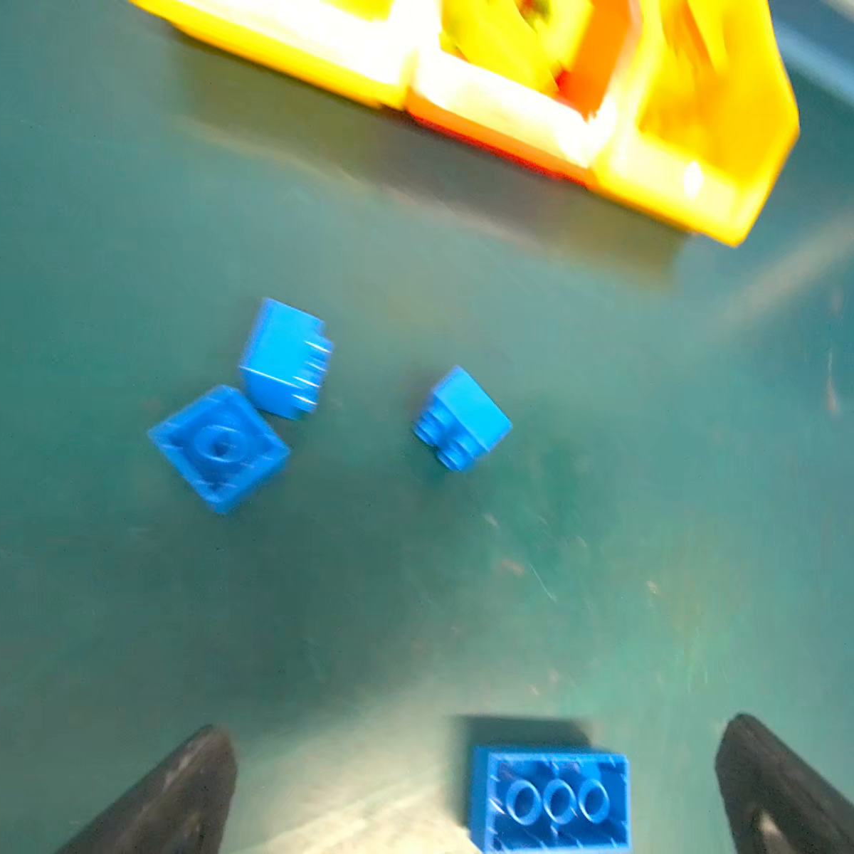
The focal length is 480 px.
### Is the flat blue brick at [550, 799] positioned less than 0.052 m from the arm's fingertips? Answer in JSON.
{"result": false}

